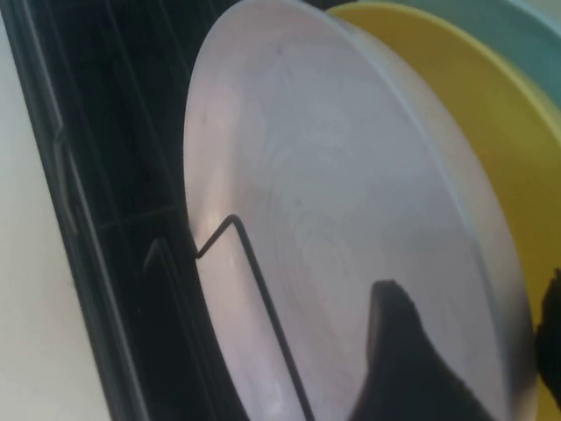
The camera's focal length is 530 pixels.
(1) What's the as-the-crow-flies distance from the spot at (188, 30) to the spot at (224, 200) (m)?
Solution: about 0.133 m
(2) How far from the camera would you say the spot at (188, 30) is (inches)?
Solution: about 12.4 in
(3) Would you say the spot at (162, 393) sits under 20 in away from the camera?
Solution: yes
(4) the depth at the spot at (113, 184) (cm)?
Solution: about 27.1 cm
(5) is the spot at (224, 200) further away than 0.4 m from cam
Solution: no
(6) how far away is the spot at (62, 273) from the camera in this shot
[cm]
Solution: about 27.8 cm
